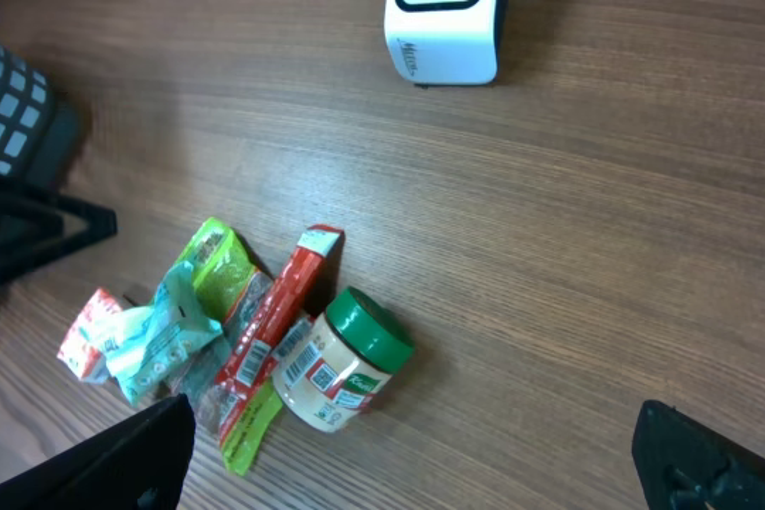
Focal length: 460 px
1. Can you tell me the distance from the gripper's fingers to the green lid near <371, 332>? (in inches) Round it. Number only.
8
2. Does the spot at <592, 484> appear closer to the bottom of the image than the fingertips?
yes
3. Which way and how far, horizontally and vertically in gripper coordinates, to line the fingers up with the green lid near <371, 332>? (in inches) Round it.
1 left / 4 down
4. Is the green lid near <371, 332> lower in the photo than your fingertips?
no
